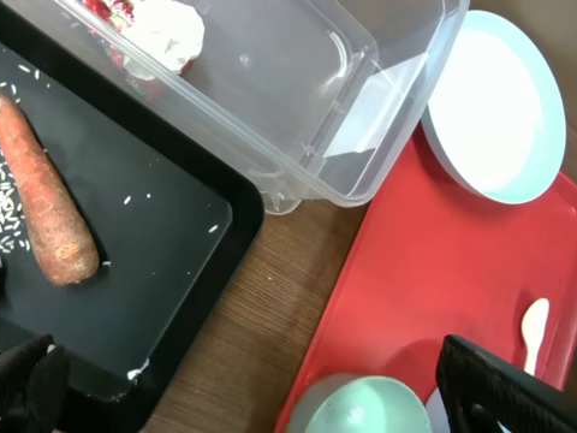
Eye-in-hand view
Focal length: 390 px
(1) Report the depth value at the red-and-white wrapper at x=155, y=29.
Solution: 23.0 centimetres
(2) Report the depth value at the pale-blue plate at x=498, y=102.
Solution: 41.4 centimetres
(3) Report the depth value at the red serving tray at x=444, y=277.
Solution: 38.9 centimetres
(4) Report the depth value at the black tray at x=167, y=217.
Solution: 27.7 centimetres
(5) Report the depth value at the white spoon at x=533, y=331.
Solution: 42.4 centimetres
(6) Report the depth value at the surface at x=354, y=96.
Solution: 32.6 centimetres
